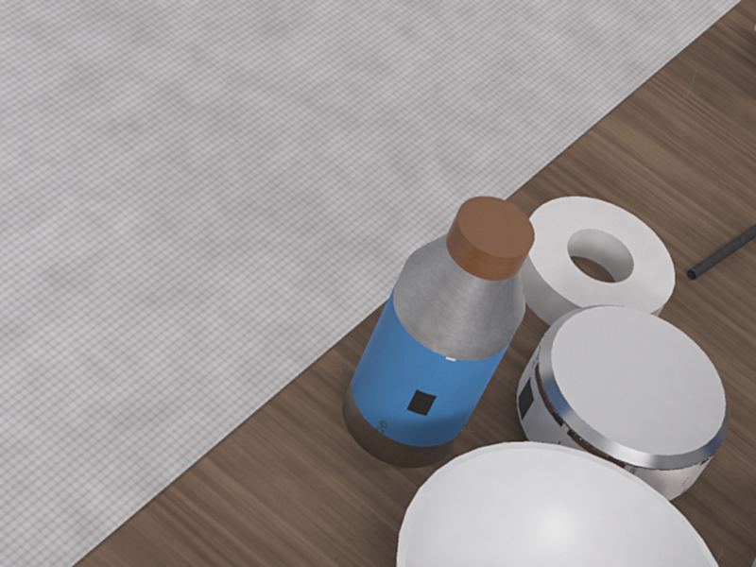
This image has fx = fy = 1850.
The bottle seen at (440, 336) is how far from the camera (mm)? 684mm
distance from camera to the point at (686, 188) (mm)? 906mm
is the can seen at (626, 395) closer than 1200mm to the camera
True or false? true
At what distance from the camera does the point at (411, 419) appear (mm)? 719mm
